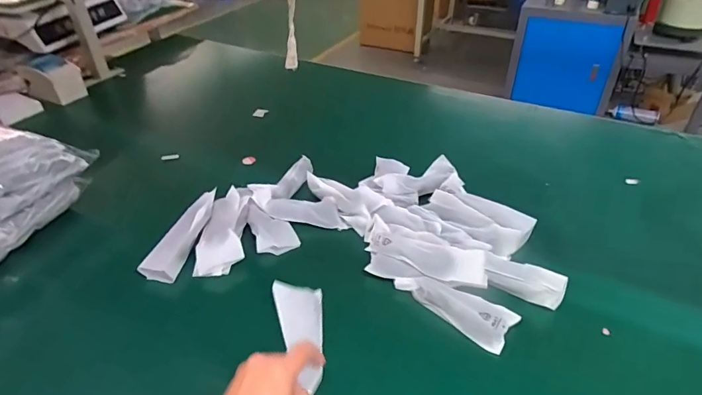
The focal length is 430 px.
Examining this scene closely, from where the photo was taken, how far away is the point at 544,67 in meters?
2.008

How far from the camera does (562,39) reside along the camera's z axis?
191.6 cm

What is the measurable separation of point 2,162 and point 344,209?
45.8cm

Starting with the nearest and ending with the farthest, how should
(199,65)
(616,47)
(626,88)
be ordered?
(199,65) < (616,47) < (626,88)

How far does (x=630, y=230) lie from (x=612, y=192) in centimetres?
7.5

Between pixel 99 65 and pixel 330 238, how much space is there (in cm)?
78.2

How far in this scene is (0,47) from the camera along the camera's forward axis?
3.377 ft

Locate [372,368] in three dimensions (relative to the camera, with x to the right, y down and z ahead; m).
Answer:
(0.032, 0.254, 0.640)

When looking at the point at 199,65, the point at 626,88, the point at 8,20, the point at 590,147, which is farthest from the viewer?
the point at 626,88

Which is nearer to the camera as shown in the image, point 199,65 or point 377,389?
point 377,389

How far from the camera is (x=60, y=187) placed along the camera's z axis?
2.097 feet

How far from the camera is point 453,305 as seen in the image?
510 mm

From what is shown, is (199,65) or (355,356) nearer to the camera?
(355,356)

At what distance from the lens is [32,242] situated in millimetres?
631

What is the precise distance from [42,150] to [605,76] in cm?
208.7

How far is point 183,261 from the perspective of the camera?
1.931ft

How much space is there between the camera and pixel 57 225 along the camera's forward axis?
26.27 inches

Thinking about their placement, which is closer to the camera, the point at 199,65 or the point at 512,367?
the point at 512,367

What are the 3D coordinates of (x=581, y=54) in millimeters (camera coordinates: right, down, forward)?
(1022, -634, 1913)

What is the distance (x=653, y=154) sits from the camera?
77.0cm

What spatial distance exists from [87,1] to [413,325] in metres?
1.020

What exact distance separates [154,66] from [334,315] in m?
0.919

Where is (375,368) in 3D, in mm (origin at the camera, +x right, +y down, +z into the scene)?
(36, 254, 640)
